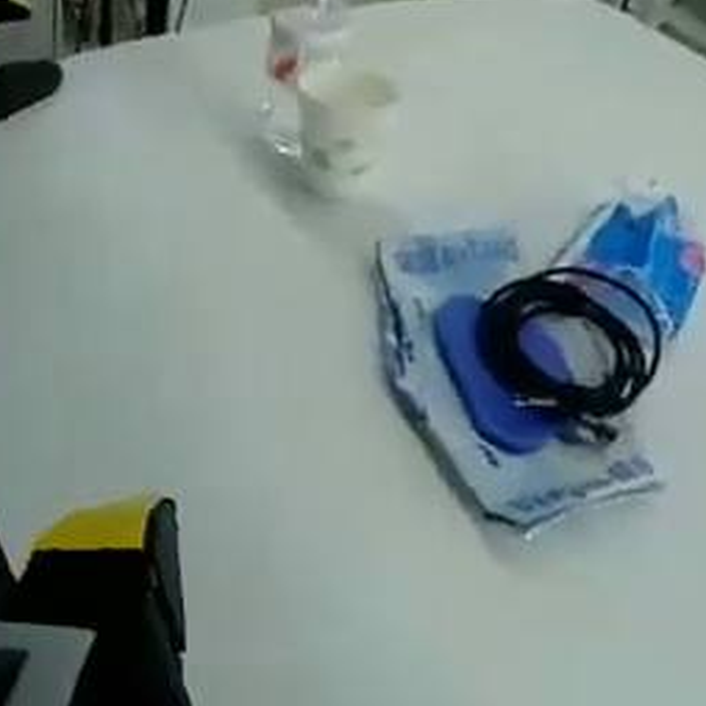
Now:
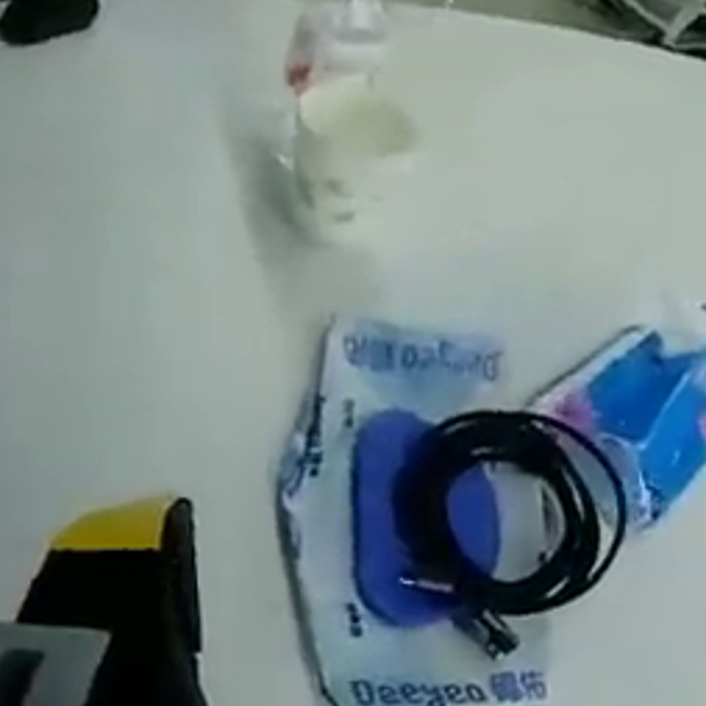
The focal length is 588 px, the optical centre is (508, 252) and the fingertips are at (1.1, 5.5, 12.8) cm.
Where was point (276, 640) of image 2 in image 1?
[433, 494]
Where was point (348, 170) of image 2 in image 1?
[352, 130]
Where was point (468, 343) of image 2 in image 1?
[488, 236]
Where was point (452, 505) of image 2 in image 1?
[526, 350]
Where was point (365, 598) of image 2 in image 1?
[489, 438]
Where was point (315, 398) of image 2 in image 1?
[390, 303]
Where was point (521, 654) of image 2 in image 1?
[622, 444]
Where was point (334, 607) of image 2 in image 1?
[469, 449]
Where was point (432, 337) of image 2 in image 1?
[460, 238]
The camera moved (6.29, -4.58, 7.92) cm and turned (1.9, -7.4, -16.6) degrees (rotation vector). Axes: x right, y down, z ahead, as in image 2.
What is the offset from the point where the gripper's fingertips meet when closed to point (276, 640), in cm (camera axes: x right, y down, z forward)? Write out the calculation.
In image 1: (433, 494)
Lens distortion: too large to triangulate
Depth ≈ 19.7 cm
Right of the camera ≈ -9.9 cm
Down from the camera ≈ 16.6 cm
From the fingertips = (right, down, depth) − fingertips = (-9.9, 16.6, 19.7) − (1.1, 5.5, 12.8) = (-11.0, 11.1, 6.9) cm
Is that point where the fingertips would close? no
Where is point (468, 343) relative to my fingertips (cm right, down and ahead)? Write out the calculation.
In image 1: (488, 236)
Lens distortion: small
Corrected for the turn = (488, 236) rotated by (-1.9, 7.4, 16.6) degrees = (566, 261)
Shift in x = 566 − 468 = 98 px
Pixels from centre = 566 − 508 = 58 px
Depth = (focal length × move right − pixels from centre × move ahead) / shift = (588 × 6.29 − 58 × 7.92) / 98 = (3698.52 − 459.36) / 98 = 3239.16 / 98 = 33.1 cm
Right of the camera = (x − centre x) × depth / focal length = (468 − 508) × 33.1 / 588 = -2.3 cm
Down from the camera = (y − centre y) × depth / focal length = (343 − 252) × 33.1 / 588 = 5.1 cm
From the fingertips = (right, down, depth) − fingertips = (-2.3, 5.1, 33.1) − (1.1, 5.5, 12.8) = (-3.4, -0.4, 20.3) cm
Is that point where the fingertips would close? no
